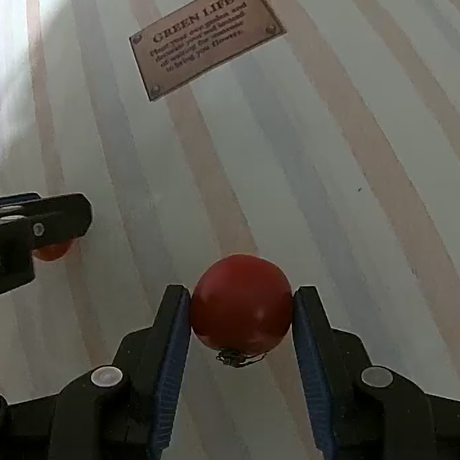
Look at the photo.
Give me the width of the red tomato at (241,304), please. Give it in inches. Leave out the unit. 1.2
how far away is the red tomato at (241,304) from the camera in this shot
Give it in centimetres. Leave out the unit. 10.9
